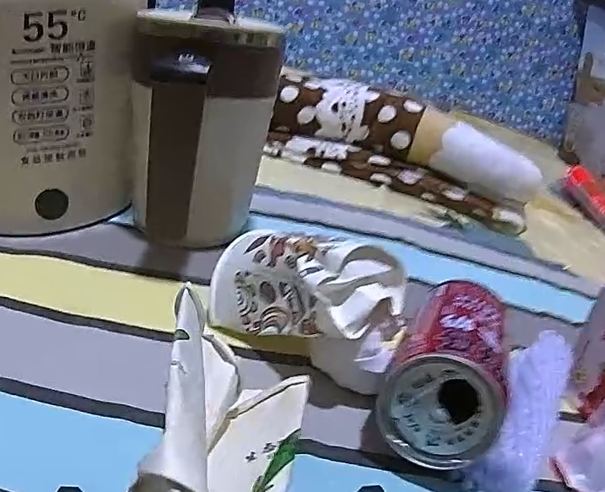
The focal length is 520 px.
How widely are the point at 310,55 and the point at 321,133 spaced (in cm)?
70.7

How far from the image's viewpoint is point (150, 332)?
0.755ft

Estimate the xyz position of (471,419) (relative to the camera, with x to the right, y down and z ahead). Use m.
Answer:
(0.063, 0.060, 0.175)

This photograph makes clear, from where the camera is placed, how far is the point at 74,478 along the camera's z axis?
15.1 centimetres

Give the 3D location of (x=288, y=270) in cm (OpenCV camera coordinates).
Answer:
(-0.6, 1.0, 21.3)

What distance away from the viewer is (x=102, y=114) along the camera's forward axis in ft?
0.926

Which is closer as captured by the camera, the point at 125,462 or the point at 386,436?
the point at 125,462

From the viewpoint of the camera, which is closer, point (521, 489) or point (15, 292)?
point (521, 489)

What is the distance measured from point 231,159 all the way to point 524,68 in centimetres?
137.3

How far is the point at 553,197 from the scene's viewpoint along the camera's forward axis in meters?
0.977

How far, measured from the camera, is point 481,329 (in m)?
0.194

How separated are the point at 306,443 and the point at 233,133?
0.547 ft

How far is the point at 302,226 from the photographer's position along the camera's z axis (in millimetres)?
369

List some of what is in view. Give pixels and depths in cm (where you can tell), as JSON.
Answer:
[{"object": "kettle", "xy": [37, 107], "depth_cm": 25.5}, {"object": "foam net", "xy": [518, 428]}, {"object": "brown-and-cream mug", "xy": [202, 132]}, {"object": "clear plastic cup", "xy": [598, 453]}, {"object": "red can", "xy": [459, 352], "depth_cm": 17.4}, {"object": "crushed printed paper cup", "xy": [299, 293], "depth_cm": 20.9}]

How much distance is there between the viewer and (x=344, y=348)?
0.699 feet

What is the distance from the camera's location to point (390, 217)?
1.381 feet

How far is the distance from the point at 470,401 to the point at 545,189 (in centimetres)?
97.0

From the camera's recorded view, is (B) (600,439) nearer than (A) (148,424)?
No
